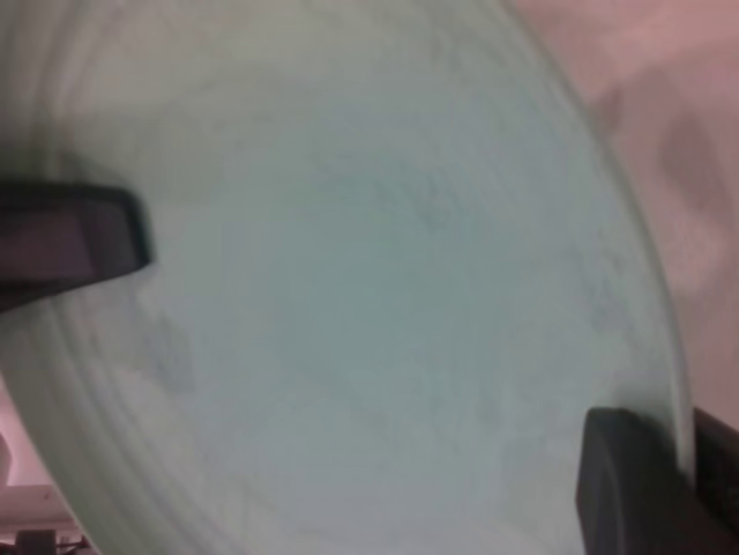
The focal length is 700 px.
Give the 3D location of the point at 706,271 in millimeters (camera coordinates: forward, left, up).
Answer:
(205, -99, 4)

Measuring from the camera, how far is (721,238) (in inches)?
7.95

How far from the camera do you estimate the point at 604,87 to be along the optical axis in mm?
246

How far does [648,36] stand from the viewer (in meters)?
0.23

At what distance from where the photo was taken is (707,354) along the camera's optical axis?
202mm

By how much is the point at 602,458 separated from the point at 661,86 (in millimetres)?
161

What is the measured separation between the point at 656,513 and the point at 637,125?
0.17 meters

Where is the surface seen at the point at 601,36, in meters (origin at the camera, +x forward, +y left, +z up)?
(0.250, -0.084, 0.087)

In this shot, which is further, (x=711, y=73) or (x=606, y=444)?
(x=711, y=73)

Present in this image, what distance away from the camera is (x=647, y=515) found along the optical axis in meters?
0.09

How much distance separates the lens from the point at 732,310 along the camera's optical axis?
0.20 meters

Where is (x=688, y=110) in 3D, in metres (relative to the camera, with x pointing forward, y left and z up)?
(0.216, -0.099, 0.053)

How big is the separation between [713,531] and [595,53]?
202 mm

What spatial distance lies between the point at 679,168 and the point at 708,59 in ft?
0.11

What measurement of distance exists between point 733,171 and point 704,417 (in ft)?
0.35

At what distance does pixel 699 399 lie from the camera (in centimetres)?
20.3

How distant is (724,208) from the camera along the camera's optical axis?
0.20 meters

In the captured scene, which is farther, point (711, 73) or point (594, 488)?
point (711, 73)

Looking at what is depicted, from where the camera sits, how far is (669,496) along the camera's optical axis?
95mm
